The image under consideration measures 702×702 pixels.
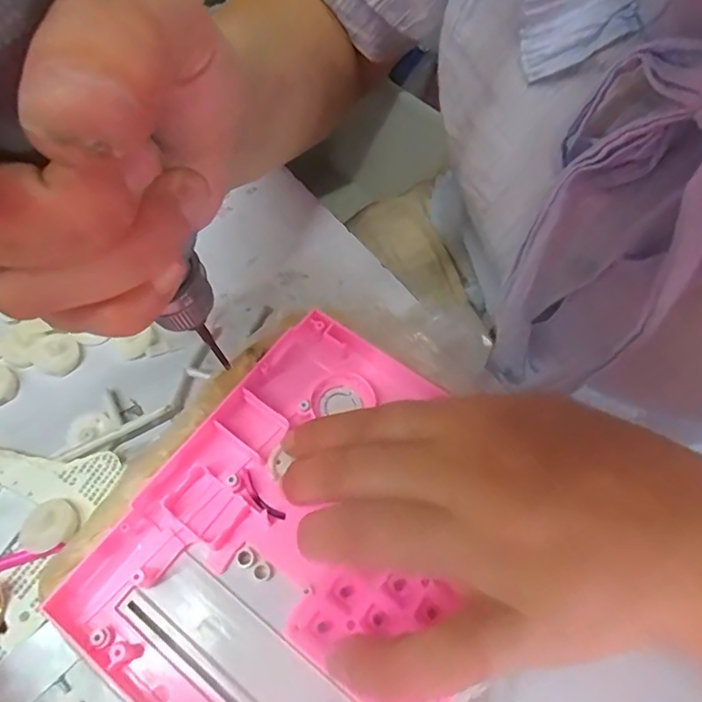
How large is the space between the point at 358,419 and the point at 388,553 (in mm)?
60

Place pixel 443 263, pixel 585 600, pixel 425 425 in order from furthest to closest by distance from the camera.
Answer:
pixel 443 263, pixel 425 425, pixel 585 600

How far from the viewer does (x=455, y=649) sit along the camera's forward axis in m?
0.141

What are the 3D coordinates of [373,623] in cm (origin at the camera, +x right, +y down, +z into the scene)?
(0.8, 9.8, 19.2)

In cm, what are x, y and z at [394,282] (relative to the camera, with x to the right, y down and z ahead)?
(2.7, -4.3, 32.1)

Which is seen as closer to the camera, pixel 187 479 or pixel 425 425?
pixel 425 425

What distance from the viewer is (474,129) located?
0.252m

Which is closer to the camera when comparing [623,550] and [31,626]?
[623,550]

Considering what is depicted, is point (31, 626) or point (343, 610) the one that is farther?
point (31, 626)

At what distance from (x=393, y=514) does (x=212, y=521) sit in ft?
0.289

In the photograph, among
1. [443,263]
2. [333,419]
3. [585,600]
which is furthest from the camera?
[443,263]

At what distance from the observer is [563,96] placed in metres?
0.209

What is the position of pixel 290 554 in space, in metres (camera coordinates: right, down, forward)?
(-0.025, 0.081, 0.210)

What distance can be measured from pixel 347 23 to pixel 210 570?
29.1cm

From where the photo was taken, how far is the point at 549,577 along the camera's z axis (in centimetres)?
15.1

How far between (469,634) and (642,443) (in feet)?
0.285

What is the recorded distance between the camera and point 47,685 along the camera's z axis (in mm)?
206

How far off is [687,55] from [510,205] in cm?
9.5

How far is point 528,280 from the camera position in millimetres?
225

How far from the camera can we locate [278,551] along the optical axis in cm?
21.1

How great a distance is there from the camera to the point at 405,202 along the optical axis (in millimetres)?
425

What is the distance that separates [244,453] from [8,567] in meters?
0.114

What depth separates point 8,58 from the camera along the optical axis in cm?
8.0
